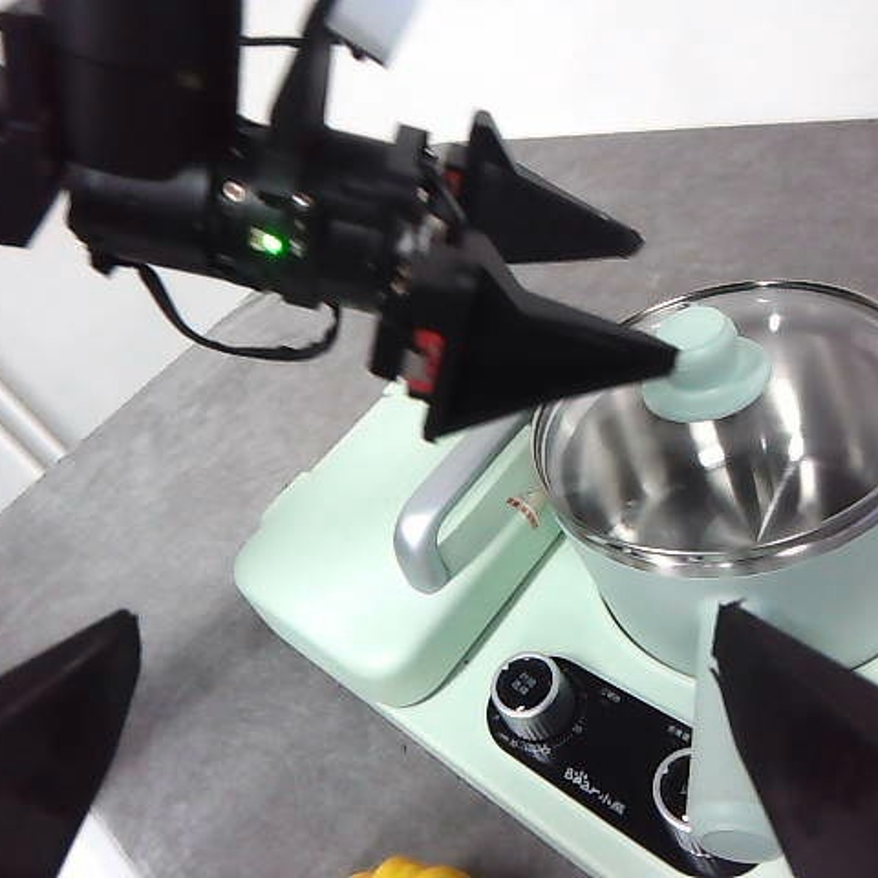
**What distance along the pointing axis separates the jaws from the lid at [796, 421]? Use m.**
Looks like 0.193 meters.

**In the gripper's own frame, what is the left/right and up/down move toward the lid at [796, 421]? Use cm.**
Shift 14.1 centimeters right and 3.7 centimeters down.

